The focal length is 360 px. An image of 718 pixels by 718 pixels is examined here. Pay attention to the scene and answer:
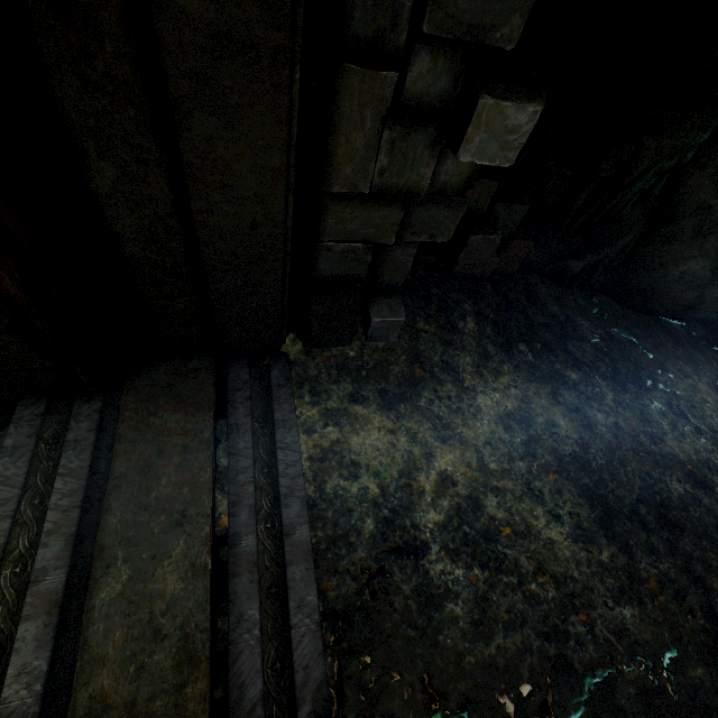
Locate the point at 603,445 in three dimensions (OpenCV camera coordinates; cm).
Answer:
(218, 78, 320)

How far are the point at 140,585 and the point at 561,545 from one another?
271cm

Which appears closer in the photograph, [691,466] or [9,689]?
[9,689]

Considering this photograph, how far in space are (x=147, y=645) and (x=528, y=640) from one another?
2.16m

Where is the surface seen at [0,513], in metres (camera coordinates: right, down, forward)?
(-2.00, 0.86, 2.01)

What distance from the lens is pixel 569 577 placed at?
96.7 inches

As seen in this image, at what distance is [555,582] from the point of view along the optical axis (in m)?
2.42

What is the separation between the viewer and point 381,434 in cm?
283

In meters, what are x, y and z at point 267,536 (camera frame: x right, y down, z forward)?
(-0.57, 1.11, 2.23)

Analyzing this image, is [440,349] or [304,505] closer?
[304,505]

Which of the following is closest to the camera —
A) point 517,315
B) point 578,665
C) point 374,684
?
point 374,684

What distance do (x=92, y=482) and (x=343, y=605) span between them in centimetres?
174

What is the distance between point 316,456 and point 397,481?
0.62 metres

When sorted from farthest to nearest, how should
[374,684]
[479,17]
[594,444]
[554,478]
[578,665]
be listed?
[594,444] → [554,478] → [578,665] → [374,684] → [479,17]

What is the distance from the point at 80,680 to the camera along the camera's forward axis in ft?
5.57

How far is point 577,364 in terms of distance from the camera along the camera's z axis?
12.6 ft

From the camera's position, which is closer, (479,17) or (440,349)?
(479,17)

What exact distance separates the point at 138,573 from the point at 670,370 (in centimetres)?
535

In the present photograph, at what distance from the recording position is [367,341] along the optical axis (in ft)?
10.2

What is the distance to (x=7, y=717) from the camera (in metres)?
1.60

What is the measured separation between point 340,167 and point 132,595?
2.60 meters

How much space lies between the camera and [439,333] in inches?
135

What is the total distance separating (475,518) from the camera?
2.56 m
